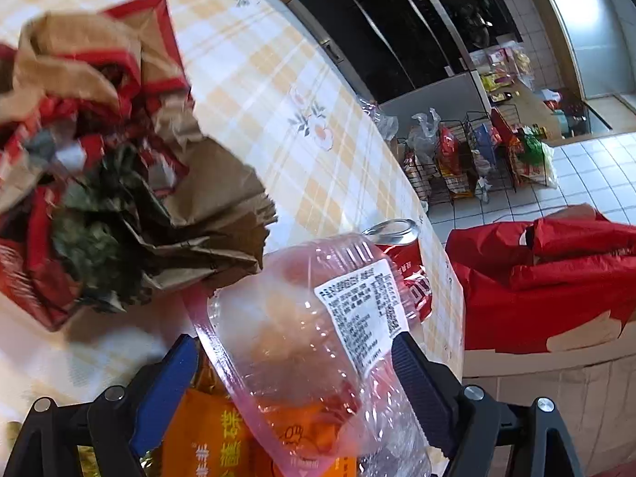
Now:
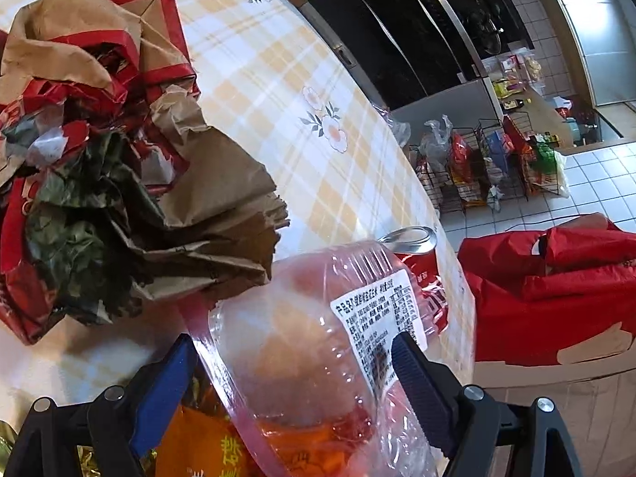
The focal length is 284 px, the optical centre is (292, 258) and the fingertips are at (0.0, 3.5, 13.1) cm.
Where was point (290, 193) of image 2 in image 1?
[279, 190]
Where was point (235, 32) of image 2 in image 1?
[225, 37]
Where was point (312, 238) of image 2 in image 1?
[300, 232]
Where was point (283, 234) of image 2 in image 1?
[272, 230]
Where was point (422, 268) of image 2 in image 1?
[405, 259]
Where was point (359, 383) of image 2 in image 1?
[343, 360]
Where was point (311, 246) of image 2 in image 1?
[299, 240]
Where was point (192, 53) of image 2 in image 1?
[185, 61]
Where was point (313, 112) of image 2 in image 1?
[299, 112]
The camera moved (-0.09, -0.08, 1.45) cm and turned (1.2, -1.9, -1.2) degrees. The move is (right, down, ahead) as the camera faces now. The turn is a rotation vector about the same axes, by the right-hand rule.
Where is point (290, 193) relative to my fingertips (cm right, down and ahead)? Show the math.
Same point in image 1: (279, 190)
Lens distortion: small
With the camera's turn undone = (279, 190) rotated by (-1.2, 1.9, 1.2) degrees = (290, 196)
Shift in y = 196 − 193 = 3 px, too small to triangulate
Estimated depth ≈ 18.6 cm
Right of the camera = (x − centre x) × depth / focal length = (290 − 292) × 18.6 / 284 = -0.1 cm
Down from the camera = (y − centre y) × depth / focal length = (193 − 258) × 18.6 / 284 = -4.3 cm
Offset = (right, down, depth) − fingertips = (-0.1, -4.3, 18.6) − (0.0, 3.5, 13.1) = (-0.1, -7.8, 5.5) cm
Is that point where the fingertips would close? no
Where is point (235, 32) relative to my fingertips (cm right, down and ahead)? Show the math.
Same point in image 1: (225, 37)
Lens distortion: too large to triangulate
Estimated depth ≈ 17.1 cm
Right of the camera ≈ -4.6 cm
Down from the camera ≈ -18.1 cm
Offset = (right, down, depth) − fingertips = (-4.6, -18.1, 17.1) − (0.0, 3.5, 13.1) = (-4.6, -21.6, 4.0) cm
Is that point where the fingertips would close? no
